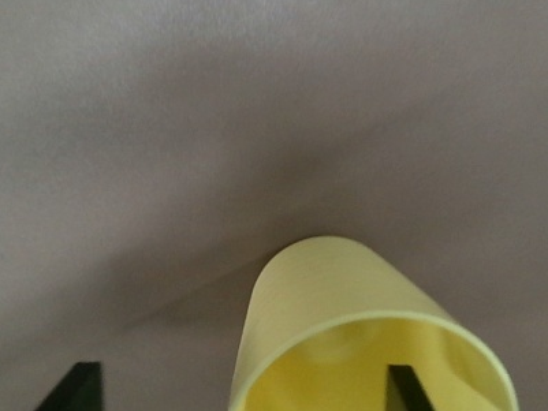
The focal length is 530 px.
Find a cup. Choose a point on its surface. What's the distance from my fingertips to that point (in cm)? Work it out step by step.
Where the fingertips would meet: pixel (245, 378), depth: about 16.4 cm
Cup: pixel (317, 295), depth: about 14.4 cm
Forward = object depth - fingertip depth = 14.4 - 16.4 = -2.0 cm
Right of the fingertips: about 2.1 cm
Down from the fingertips: about -3.0 cm
Total distance = sqrt(forward^2 + right^2 + down^2) = sqrt((-2.0)^2 + 2.1^2 + (-3.0)^2) = 4.2 cm
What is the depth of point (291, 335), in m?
0.128
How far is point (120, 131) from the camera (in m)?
0.189
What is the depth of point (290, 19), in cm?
18.5
